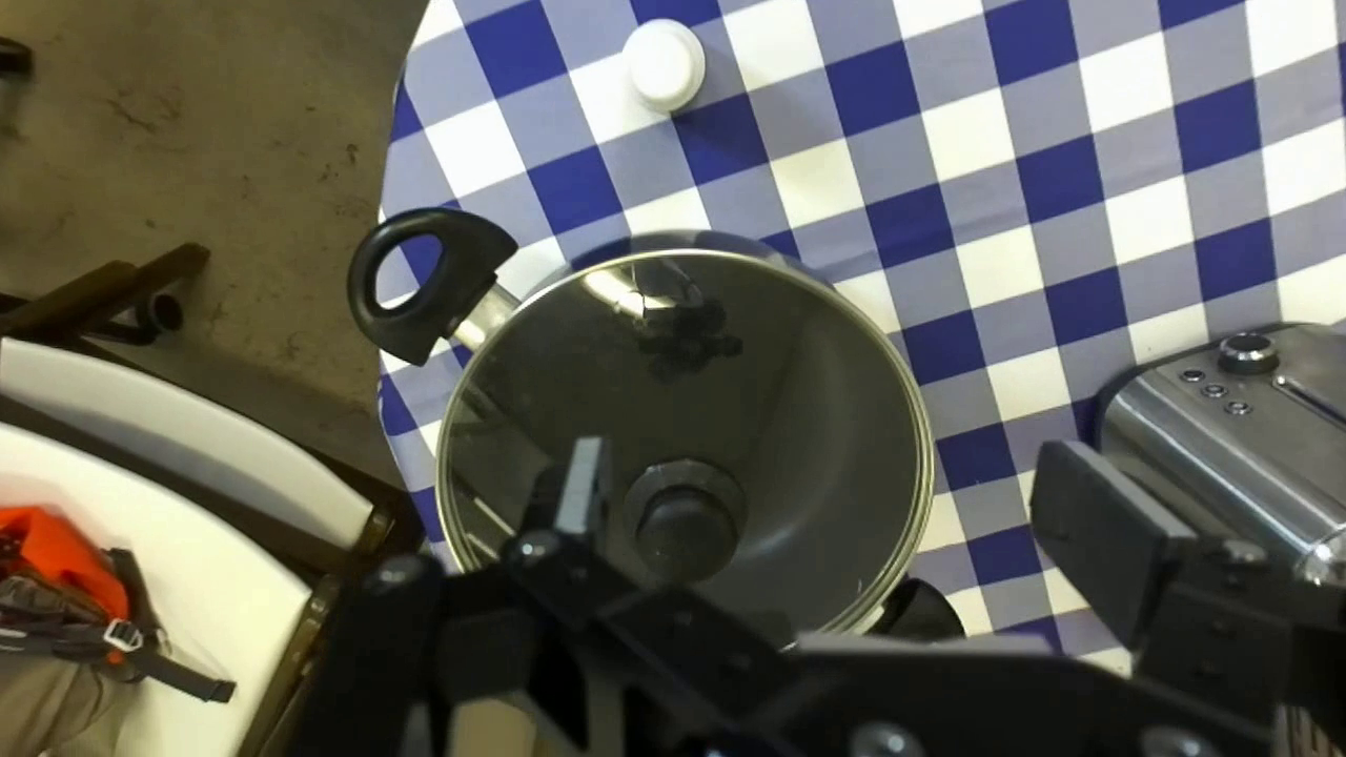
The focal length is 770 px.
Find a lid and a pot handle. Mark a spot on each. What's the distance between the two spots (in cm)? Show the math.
Lid: at (689, 353), depth ≈ 37.9 cm
Pot handle: at (404, 327), depth ≈ 37.0 cm
Difference across the image ≈ 13.7 cm
Depth difference = 37.9 − 37.0 = 0.9 cm
Straight-line distance = √(difference across the image² + depth difference²) = √(13.7² + 0.9²) = 13.7 cm
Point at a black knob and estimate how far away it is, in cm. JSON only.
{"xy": [1249, 359], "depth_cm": 43.9}
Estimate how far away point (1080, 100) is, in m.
0.43
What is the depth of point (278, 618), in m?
0.75
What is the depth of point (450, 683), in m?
0.11
